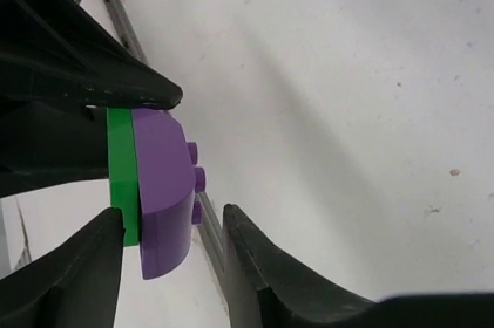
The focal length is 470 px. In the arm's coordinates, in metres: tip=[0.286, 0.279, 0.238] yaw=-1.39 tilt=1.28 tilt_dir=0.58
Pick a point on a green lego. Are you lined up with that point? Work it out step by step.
Green lego: at (122, 155)
Spot straight below the gripper: (184, 216)
Gap right in the picture: about -0.019 m
Gap up in the picture: about 0.022 m
Picture right, in the arm's axes = (cos(yaw), sin(yaw)) = (cos(-1.39), sin(-1.39)) = (0.180, -0.984)
Picture up, in the arm's axes = (-sin(yaw), cos(yaw)) = (0.984, 0.180)
Move = gap right * picture right + gap up * picture up = -0.019 * (0.180, -0.984) + 0.022 * (0.984, 0.180) = (0.018, 0.023) m
New position = tip + move = (0.286, 0.279) + (0.018, 0.023) = (0.304, 0.302) m
Distance to move = sqrt(0.018^2 + 0.023^2) = 0.029 m
Lined up (within 0.02 m)? 0.029 >= 0.02, so no
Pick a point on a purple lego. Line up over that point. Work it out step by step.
Purple lego: at (171, 180)
Spot straight below the gripper: (184, 216)
Gap right in the picture: about -0.002 m
Gap up in the picture: about 0.012 m
Picture right, in the arm's axes = (cos(yaw), sin(yaw)) = (cos(-1.39), sin(-1.39)) = (0.180, -0.984)
Picture up, in the arm's axes = (-sin(yaw), cos(yaw)) = (0.984, 0.180)
Move = gap right * picture right + gap up * picture up = -0.002 * (0.180, -0.984) + 0.012 * (0.984, 0.180) = (0.011, 0.004) m
New position = tip + move = (0.286, 0.279) + (0.011, 0.004) = (0.297, 0.283) m
Distance to move = sqrt(0.011^2 + 0.004^2) = 0.012 m
Already lined up (within 0.02 m)? 0.012 < 0.02, so yes
